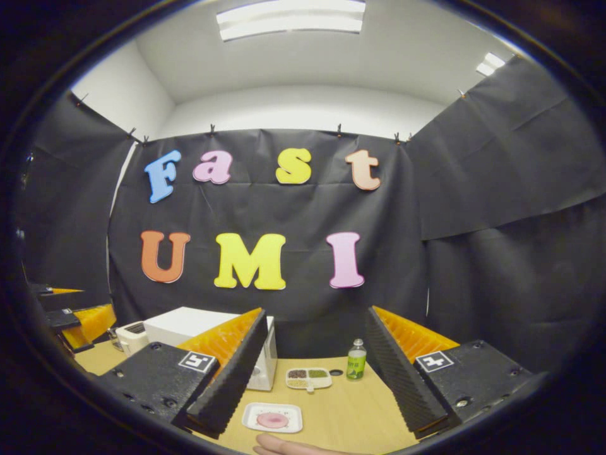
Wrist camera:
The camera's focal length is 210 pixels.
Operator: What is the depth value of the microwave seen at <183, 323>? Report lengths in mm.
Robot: The camera is 539 millimeters from the microwave seen at <183, 323>.
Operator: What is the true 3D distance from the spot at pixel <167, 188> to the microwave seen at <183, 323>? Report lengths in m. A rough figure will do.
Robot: About 0.85 meters.
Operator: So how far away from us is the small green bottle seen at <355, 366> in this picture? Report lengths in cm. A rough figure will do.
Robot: The depth is 48 centimeters.
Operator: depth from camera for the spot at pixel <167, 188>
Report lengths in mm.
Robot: 969 millimeters.
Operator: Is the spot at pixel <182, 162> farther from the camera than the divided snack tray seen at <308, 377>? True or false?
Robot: True
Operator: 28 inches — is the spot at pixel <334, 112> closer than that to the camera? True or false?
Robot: False
